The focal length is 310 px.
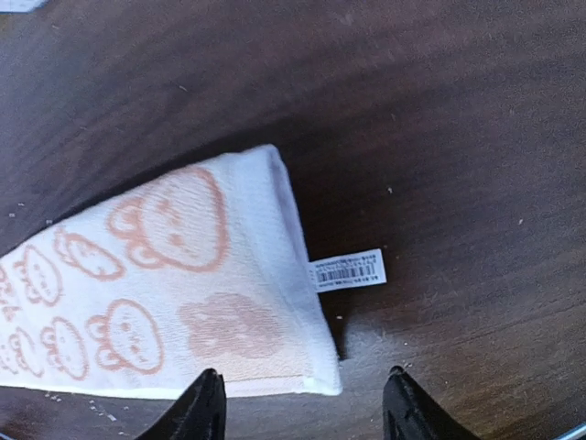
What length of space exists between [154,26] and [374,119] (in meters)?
0.140

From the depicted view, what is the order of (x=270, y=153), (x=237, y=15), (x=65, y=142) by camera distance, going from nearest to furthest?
(x=270, y=153)
(x=237, y=15)
(x=65, y=142)

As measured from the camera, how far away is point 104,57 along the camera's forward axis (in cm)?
15.6

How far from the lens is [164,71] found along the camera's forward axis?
148mm

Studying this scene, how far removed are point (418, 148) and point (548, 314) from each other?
112 millimetres

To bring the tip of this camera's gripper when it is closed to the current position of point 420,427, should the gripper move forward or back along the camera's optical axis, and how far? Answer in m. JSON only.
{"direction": "back", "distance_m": 0.033}

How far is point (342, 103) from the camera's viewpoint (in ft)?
0.432

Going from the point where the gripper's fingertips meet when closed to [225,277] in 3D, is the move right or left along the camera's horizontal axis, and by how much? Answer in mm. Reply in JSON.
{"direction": "left", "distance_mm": 32}

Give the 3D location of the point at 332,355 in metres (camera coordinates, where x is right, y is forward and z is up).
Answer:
(0.015, 0.125, -0.059)

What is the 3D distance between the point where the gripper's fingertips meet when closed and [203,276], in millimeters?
63

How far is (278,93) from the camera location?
0.137 metres

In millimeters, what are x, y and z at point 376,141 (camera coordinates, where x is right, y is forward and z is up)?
(35, 130, 33)

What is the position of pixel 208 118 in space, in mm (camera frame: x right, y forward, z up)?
(-44, 145, 49)

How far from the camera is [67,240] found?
15.0 centimetres

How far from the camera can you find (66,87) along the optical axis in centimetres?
16.4

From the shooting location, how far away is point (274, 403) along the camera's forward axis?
0.151 metres

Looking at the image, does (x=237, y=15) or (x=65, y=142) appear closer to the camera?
(x=237, y=15)

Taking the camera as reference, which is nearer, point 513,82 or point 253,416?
point 513,82

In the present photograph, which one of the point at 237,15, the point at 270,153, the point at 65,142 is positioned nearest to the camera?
the point at 270,153

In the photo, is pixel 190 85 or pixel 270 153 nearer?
pixel 270 153

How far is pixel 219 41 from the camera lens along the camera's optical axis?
140mm

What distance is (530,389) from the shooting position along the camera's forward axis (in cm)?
12.2

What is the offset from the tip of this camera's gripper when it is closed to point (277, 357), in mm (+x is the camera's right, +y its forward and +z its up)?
(-11, 40, -9)

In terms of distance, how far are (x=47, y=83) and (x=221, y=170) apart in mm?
192

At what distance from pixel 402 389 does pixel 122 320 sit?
0.493ft

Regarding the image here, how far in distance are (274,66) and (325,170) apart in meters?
0.056

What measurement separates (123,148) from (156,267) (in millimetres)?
75
